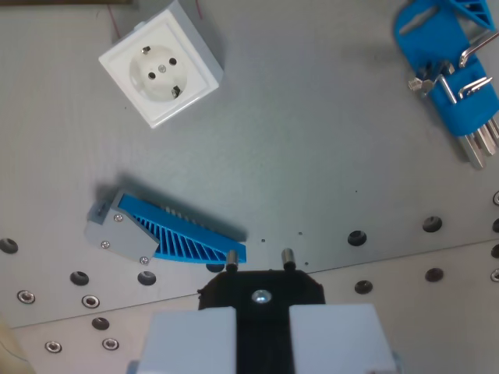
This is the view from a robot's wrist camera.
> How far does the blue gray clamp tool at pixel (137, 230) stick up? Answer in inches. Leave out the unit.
1.7
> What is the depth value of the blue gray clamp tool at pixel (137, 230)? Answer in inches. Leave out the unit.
15.7
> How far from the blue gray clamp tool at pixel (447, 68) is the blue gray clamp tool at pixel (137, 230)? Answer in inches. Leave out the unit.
10.9
